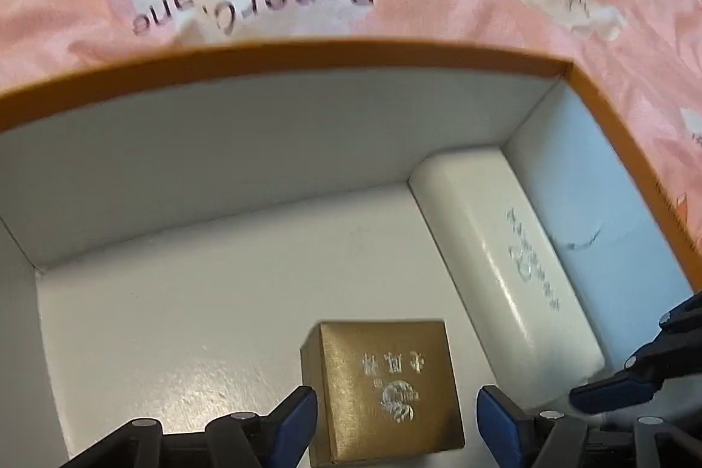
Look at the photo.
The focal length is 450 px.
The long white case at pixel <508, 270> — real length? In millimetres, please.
137
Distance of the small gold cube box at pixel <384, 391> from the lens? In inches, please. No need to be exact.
6
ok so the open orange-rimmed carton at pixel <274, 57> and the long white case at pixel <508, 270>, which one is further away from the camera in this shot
long white case
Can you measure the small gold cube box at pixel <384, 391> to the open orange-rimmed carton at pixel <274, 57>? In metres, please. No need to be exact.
0.12
